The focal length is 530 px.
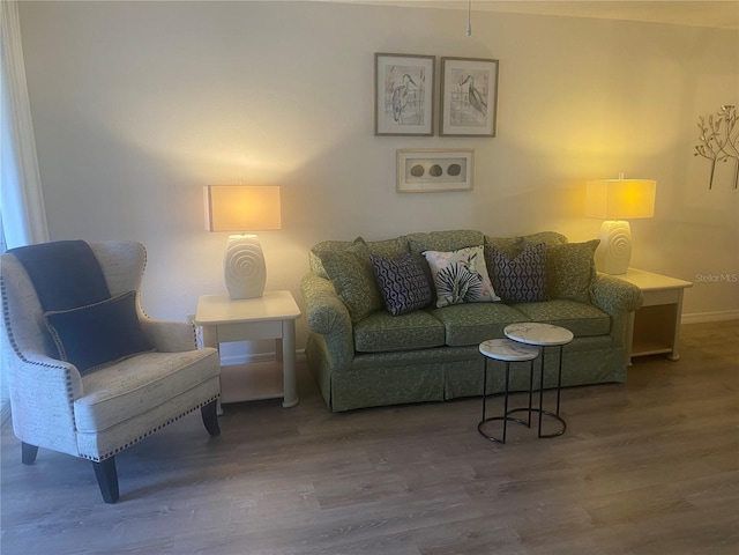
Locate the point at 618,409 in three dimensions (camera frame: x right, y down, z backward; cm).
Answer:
(142, 76, -304)

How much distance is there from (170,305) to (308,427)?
4.62ft

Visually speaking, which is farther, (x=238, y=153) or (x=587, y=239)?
(x=587, y=239)

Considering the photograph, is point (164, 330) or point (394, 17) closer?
point (164, 330)

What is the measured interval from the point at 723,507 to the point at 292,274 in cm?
271

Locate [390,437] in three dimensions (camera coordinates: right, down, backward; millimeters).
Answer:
(110, 827, -2752)

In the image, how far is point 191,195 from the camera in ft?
11.5

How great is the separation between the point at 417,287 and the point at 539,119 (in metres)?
1.78

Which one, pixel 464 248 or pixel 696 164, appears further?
pixel 696 164

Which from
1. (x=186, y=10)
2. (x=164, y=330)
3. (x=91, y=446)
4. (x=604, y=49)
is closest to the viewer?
(x=91, y=446)

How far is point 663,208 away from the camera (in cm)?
446

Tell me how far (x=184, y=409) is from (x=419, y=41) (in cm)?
282

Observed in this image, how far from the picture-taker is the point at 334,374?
296 cm

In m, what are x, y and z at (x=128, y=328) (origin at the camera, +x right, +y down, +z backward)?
(-1.20, 0.26, -2.66)

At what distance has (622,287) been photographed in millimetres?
3332

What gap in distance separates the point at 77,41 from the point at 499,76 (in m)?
2.78

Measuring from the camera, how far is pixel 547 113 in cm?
403

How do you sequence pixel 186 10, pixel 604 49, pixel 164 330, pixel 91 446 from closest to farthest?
pixel 91 446
pixel 164 330
pixel 186 10
pixel 604 49

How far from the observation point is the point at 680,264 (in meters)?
4.59

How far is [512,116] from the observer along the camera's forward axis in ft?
13.0

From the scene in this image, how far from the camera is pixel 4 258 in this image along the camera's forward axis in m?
2.40

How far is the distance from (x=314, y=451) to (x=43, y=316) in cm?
141

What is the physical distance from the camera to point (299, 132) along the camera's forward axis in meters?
3.60
